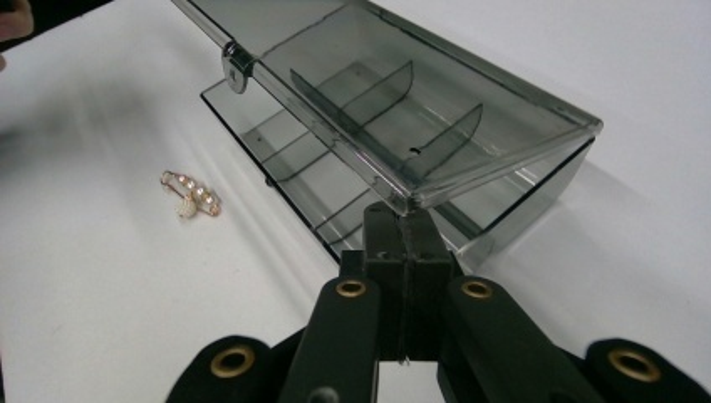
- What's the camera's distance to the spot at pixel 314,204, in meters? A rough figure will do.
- Roughly 0.22 meters from the viewpoint.
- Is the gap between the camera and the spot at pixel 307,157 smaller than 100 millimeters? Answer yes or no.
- No.
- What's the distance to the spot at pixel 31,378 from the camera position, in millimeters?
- 194 millimeters or so.
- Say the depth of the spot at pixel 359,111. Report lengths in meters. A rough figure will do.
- I'd estimate 0.24 meters.
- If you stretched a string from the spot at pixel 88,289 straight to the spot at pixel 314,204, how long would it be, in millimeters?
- Around 146 millimeters.
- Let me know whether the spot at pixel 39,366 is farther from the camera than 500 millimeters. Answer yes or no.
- No.
